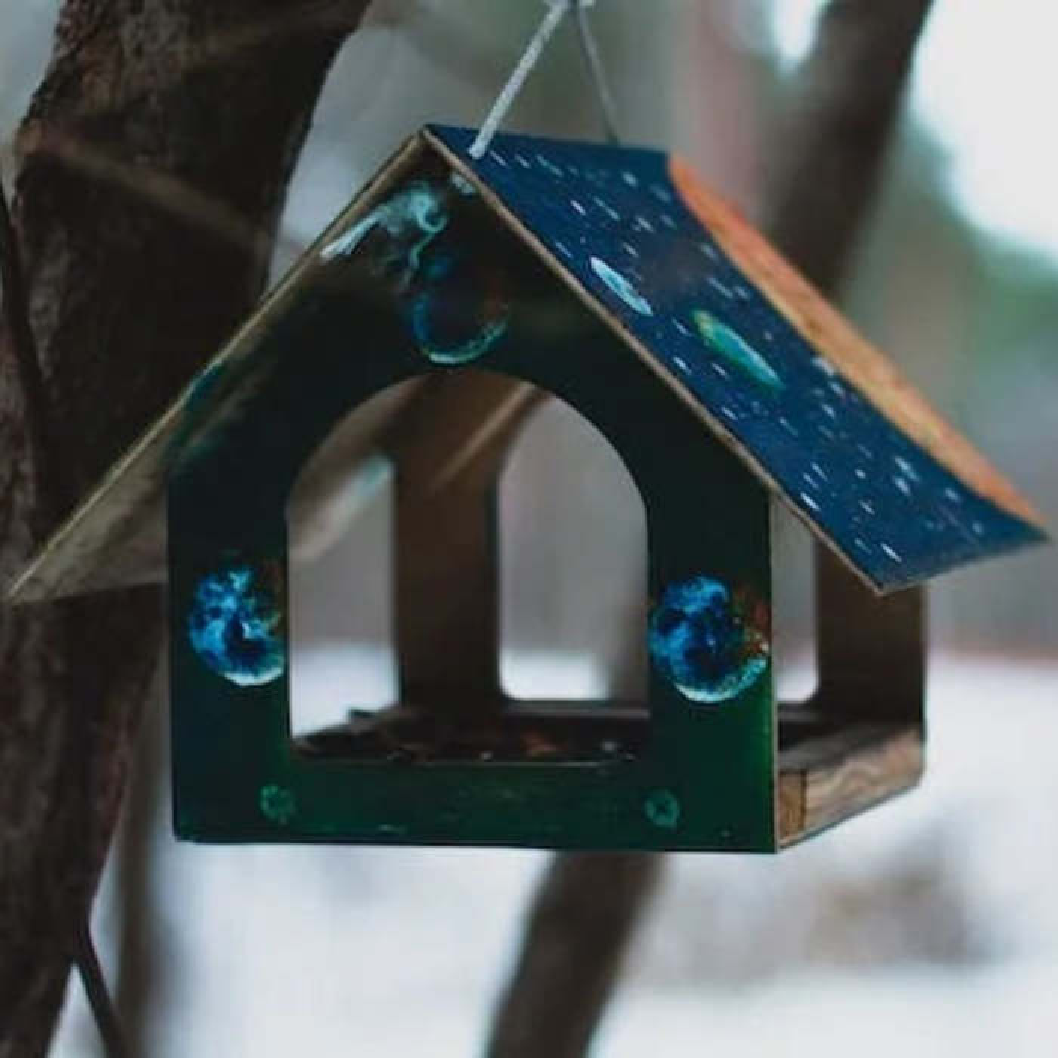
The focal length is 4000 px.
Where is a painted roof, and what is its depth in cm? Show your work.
Position in the image: (682, 331)
Opposite edges: (213, 361), (1007, 482)
Size in the image = sqrt((1007 - 213)^2 + (482 - 361)^2) = 803 px
True size: about 22.4 cm
Distance = focal length * true size / size in the image = 4000 * 22.4 / 803 = 111.6 cm
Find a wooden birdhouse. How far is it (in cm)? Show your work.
Position in the image: (686, 445)
Opposite edges: (44, 550), (1027, 505)
Size in the image = sqrt((1027 - 44)^2 + (550 - 505)^2) = 984 px
True size: about 27.1 cm
Distance = focal length * true size / size in the image = 4000 * 27.1 / 984 = 110.2 cm
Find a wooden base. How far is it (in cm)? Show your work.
Position in the image: (623, 733)
Opposite edges: (301, 738), (918, 770)
Size in the image = sqrt((918 - 301)^2 + (770 - 738)^2) = 618 px
True size: about 19.1 cm
Distance = focal length * true size / size in the image = 4000 * 19.1 / 618 = 123.6 cm
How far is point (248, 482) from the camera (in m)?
1.111
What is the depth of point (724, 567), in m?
1.064
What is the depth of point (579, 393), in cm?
107.8
